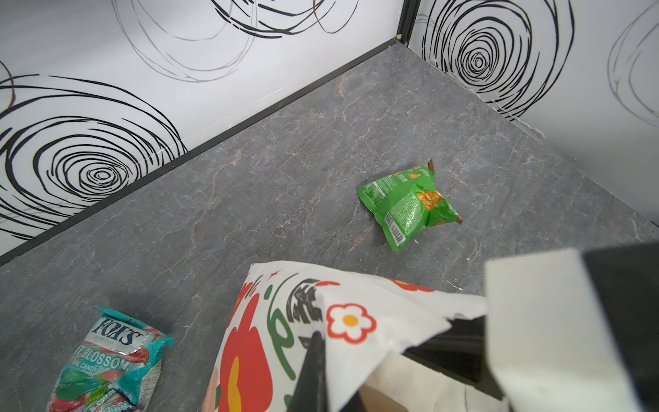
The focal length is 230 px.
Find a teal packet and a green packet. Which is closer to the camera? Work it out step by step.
Teal packet: at (115, 362), depth ≈ 26.7 cm
Green packet: at (408, 206), depth ≈ 34.3 cm
Depths: 26.7 < 34.3
Answer: teal packet
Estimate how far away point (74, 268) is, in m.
0.372
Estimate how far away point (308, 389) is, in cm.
6.5
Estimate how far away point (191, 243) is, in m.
0.386
